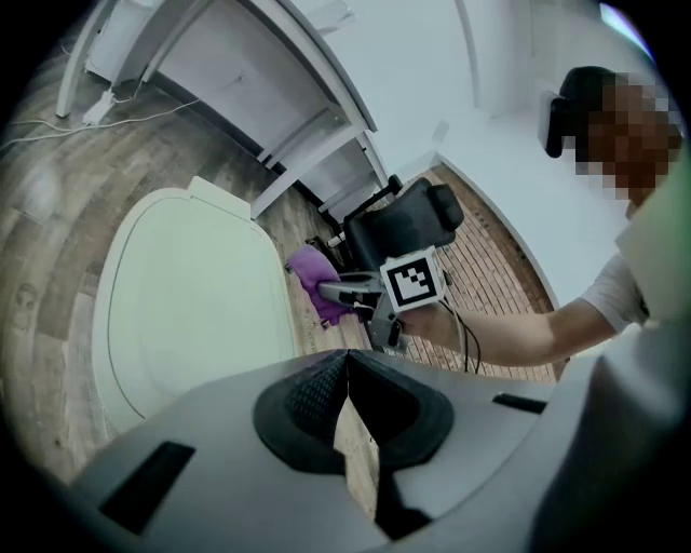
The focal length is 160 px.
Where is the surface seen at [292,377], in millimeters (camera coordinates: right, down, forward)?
(-25, 50, 66)

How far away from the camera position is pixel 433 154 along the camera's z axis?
53.42 inches

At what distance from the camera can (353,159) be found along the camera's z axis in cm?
136.0

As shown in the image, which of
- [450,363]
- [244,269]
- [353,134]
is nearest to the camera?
[244,269]

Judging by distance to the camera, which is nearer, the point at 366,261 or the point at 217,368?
the point at 217,368

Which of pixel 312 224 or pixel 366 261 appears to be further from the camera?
pixel 312 224

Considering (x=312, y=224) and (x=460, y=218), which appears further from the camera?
(x=312, y=224)

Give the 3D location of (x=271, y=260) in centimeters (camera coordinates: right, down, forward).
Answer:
(-10.8, -1.4, 23.0)

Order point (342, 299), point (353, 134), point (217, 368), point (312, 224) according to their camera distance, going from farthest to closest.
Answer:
point (312, 224) → point (353, 134) → point (342, 299) → point (217, 368)

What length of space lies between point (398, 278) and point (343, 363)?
0.130 m

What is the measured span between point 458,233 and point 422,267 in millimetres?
1340

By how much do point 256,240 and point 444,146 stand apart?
1993 millimetres

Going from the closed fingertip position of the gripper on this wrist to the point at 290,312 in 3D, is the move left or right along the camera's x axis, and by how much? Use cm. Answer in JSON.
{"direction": "left", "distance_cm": 8.2}

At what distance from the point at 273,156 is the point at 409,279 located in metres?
1.474

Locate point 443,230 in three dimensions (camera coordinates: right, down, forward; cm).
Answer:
(71.5, -29.0, 107.3)

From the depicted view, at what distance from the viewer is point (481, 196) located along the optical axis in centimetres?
107.4

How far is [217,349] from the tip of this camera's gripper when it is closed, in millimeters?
119

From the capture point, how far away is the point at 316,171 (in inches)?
54.88

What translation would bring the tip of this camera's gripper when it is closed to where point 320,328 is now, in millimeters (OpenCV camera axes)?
(-146, 270, 760)

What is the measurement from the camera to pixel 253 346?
5.69 inches

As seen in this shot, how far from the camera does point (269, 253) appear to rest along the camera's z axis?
0.762 ft

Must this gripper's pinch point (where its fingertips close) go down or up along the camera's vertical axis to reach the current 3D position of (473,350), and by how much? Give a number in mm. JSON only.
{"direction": "down", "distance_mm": 69}

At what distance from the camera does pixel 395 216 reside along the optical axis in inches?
41.57

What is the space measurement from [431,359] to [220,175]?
180.6cm

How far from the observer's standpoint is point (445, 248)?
1212 millimetres

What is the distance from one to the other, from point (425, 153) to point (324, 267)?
180.3cm

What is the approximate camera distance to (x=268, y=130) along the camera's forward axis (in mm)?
945
